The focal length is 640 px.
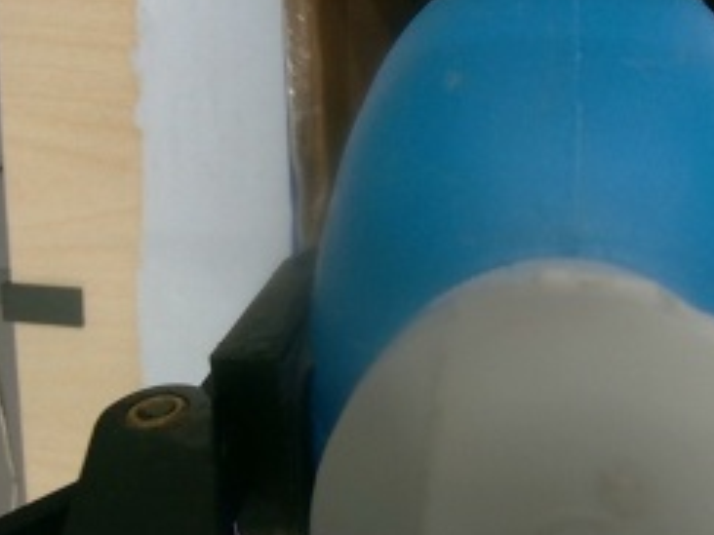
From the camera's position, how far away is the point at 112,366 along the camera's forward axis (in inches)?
14.18

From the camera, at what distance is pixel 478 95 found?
0.073 metres

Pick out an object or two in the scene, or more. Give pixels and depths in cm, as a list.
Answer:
- blue bottle (557, 159): 6.7 cm

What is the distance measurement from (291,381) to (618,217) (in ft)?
0.138

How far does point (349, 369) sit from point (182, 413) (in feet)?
0.061

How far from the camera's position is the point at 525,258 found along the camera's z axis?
0.212 ft

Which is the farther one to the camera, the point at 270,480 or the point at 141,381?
the point at 141,381

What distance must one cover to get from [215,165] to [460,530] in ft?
0.895

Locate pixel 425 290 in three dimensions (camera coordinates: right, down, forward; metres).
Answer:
(0.008, 0.003, 0.069)

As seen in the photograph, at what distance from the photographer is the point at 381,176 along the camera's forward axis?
77 mm

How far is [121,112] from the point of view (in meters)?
0.331

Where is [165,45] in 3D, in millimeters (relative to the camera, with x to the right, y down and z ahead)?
(-86, -101, 303)

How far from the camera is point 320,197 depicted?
12.6 cm

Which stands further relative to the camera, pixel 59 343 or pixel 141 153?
pixel 59 343

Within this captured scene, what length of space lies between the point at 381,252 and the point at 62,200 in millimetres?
315

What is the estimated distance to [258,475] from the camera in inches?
3.12

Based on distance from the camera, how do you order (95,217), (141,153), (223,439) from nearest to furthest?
(223,439) → (141,153) → (95,217)

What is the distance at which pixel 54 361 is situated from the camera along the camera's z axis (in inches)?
14.50
